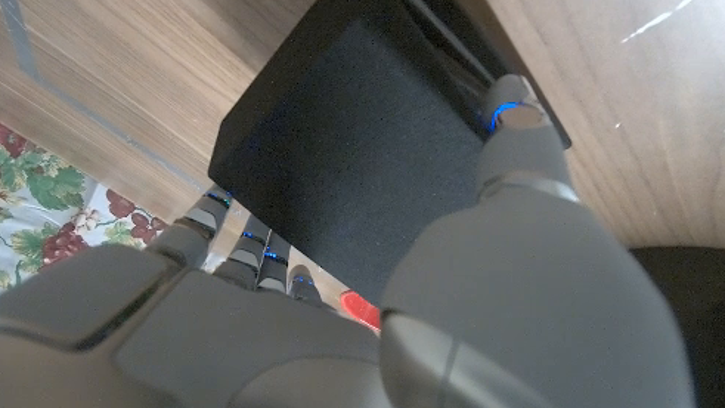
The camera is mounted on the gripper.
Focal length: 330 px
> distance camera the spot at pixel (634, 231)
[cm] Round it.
26 cm
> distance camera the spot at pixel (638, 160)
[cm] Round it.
21 cm
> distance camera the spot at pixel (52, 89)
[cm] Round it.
38 cm
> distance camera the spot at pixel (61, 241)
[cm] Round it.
52 cm
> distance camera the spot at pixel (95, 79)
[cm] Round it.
33 cm
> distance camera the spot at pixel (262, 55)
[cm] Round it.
24 cm
